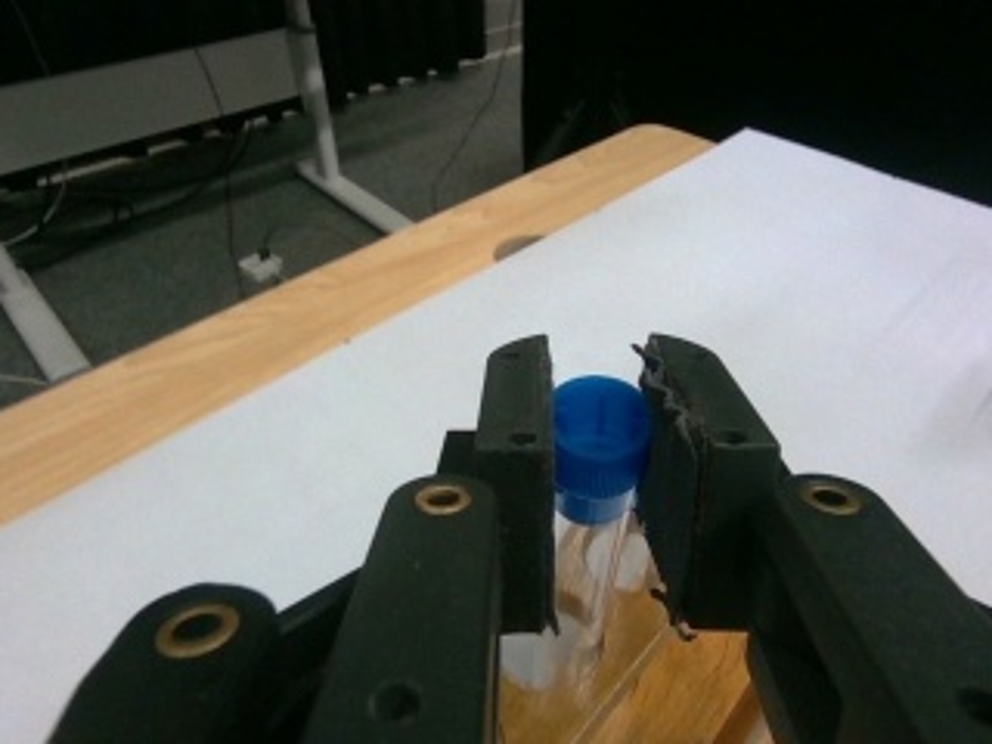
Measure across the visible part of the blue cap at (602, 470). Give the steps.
Real size: about 2.1 cm
Edge pixels: (602, 379), (602, 522)
Size in pixels = 522 - 379 = 143 px
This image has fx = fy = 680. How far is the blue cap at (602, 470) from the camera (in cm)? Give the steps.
Distance from the camera = focal length * real size / size in pixels = 680 * 2.1 / 143 = 10.0 cm
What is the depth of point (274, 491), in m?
0.272
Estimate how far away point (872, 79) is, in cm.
97.0
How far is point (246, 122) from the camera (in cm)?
200.7
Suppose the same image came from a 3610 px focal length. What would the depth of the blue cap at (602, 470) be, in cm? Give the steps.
Distance from the camera = focal length * real size / size in pixels = 3610 * 2.1 / 143 = 53.0 cm
